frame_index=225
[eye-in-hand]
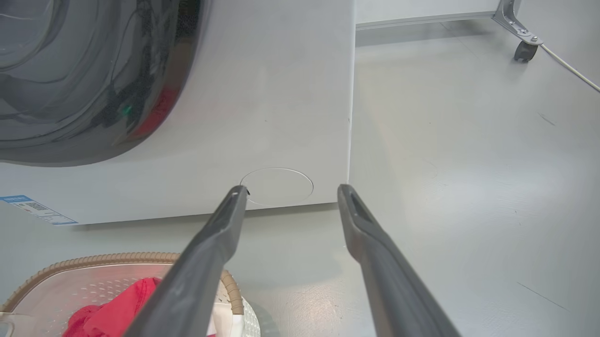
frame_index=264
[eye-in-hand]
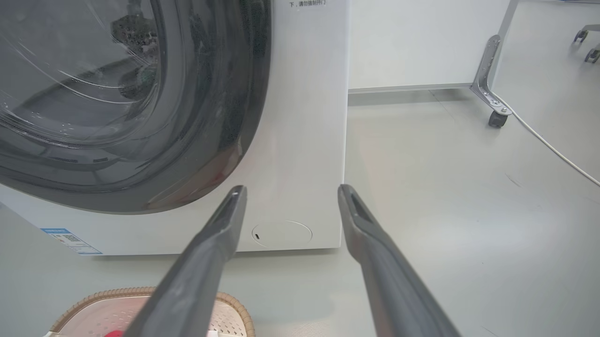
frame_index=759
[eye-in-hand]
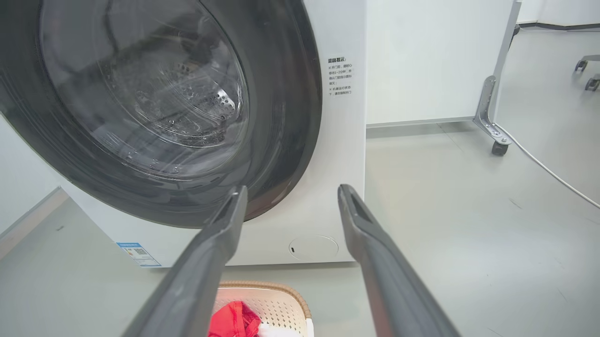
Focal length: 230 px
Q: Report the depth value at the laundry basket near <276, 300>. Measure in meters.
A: 0.435
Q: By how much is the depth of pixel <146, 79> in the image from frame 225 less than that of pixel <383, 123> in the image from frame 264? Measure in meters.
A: 0.679
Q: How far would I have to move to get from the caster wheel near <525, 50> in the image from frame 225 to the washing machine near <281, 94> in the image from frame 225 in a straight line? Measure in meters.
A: 0.798
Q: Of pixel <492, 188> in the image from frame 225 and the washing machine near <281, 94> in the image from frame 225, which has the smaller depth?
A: washing machine near <281, 94> in the image from frame 225
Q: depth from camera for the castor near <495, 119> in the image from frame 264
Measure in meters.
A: 0.750
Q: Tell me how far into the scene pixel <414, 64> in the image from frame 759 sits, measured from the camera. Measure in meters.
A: 0.843
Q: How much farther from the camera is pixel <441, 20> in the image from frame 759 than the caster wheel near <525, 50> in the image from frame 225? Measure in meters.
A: 0.139
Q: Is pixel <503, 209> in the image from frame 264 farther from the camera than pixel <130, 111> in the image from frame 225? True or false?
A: true
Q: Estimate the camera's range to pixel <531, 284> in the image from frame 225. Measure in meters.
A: 0.315
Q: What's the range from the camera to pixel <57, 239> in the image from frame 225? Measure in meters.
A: 0.494
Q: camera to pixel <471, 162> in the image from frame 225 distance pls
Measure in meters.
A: 0.465
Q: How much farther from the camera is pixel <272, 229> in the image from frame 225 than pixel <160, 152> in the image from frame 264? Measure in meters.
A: 0.161
